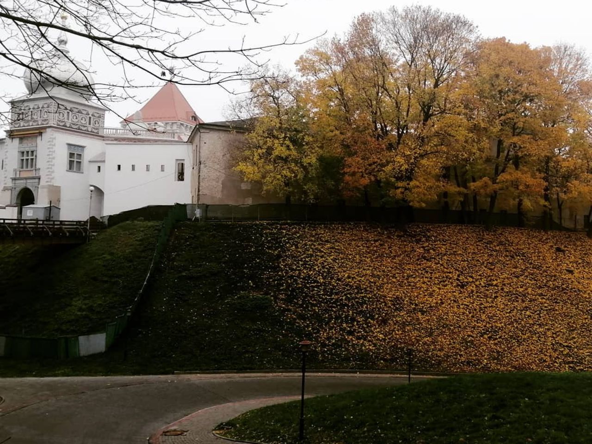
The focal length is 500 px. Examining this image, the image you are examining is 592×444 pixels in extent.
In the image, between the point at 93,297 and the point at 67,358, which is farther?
the point at 93,297

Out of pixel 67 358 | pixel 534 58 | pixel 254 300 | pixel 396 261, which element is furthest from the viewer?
pixel 534 58

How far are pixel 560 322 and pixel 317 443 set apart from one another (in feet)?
67.8

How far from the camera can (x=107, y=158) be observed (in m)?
47.4

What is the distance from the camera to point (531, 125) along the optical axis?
36.9 m

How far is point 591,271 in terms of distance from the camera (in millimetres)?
33625

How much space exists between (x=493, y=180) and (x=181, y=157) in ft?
89.0

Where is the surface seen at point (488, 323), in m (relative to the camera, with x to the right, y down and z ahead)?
(10.09, 5.29, 26.19)

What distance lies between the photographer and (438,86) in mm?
35906

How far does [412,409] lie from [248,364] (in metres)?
10.9

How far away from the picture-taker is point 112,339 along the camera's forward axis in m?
22.9

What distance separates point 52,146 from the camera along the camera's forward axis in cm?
5122

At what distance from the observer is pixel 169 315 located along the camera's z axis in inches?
976

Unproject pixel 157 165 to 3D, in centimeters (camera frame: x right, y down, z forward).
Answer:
(-1284, -523, 4650)

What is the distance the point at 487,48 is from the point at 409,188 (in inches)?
538

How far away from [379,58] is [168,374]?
25.7 meters

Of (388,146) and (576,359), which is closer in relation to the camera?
(576,359)

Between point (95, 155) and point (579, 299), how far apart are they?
47.0 metres

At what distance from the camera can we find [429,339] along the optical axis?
24344 mm

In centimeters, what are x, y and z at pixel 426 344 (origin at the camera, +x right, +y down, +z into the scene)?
(624, 586, 2397)

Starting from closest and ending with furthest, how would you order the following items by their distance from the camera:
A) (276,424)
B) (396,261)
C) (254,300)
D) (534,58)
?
(276,424)
(254,300)
(396,261)
(534,58)

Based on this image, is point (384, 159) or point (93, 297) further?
point (384, 159)

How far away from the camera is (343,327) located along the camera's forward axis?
974 inches
